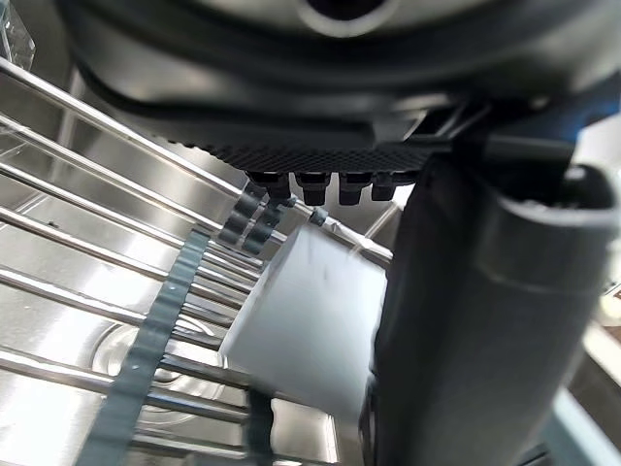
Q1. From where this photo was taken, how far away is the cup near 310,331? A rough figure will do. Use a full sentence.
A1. The distance between the lens and the cup near 310,331 is 12cm.

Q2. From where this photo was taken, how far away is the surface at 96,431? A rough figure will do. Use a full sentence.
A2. The distance between the lens and the surface at 96,431 is 11cm.

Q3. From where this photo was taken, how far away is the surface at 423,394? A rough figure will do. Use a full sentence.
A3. The distance between the lens and the surface at 423,394 is 6cm.

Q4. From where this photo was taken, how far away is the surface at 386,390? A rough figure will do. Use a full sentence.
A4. The distance between the lens and the surface at 386,390 is 7cm.

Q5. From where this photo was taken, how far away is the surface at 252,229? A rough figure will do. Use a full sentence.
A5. The distance between the lens and the surface at 252,229 is 18cm.

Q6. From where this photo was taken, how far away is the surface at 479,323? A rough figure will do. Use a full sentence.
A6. The distance between the lens and the surface at 479,323 is 5cm.

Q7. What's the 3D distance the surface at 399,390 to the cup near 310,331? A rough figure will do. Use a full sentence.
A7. Measured point to point, the surface at 399,390 and the cup near 310,331 are 6cm apart.

